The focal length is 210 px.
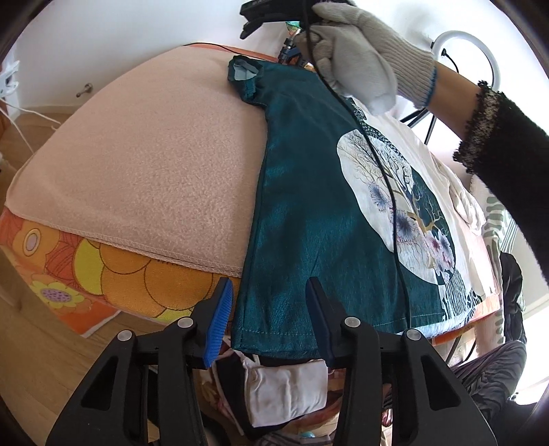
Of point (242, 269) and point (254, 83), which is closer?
point (242, 269)

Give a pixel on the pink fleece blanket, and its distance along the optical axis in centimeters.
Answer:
[144,172], 14.3 centimeters

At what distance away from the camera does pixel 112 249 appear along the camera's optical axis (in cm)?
10.8

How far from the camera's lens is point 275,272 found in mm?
133

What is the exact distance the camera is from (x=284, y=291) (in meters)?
0.129

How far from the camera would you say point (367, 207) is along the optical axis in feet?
0.679

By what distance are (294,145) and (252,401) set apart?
1.559ft

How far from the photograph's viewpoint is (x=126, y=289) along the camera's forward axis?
10.1 cm

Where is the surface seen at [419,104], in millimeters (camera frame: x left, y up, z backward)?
(-145, 120, -141)

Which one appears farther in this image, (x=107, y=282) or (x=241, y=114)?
(x=241, y=114)

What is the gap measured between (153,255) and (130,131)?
0.445 feet

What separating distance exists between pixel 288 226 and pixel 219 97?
0.662 feet

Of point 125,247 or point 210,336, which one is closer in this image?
point 210,336

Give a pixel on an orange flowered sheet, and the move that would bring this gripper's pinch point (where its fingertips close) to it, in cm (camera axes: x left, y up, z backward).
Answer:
(113, 278), offset (9.6, 0.4, 3.0)

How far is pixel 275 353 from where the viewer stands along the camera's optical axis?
0.358 ft

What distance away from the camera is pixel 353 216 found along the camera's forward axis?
189mm

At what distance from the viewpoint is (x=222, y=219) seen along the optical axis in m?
0.146

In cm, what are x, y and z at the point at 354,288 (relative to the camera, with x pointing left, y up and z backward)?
(-6.6, -4.7, -15.1)

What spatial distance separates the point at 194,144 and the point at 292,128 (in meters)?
0.113
